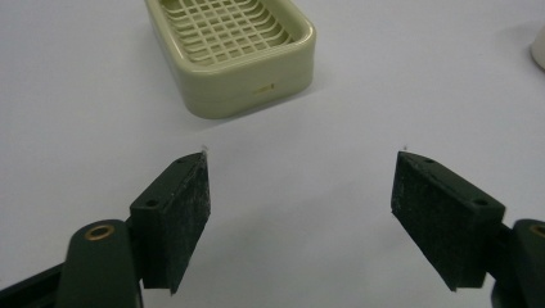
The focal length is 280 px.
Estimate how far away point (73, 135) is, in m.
0.158
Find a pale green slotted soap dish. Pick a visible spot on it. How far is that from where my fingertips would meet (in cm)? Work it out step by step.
Where the fingertips would meet: at (296, 172), depth ≈ 11.4 cm
Pale green slotted soap dish: at (237, 44), depth ≈ 17.8 cm
Ahead = object depth - fingertip depth = 17.8 - 11.4 = 6.4 cm
Right of the fingertips ≈ -3.2 cm
Down from the fingertips ≈ -7.8 cm
Total distance = sqrt(ahead^2 + right^2 + down^2) = sqrt(6.4^2 + (-3.2)^2 + (-7.8)^2) = 10.6 cm
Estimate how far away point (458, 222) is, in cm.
7.0
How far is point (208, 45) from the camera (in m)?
0.177
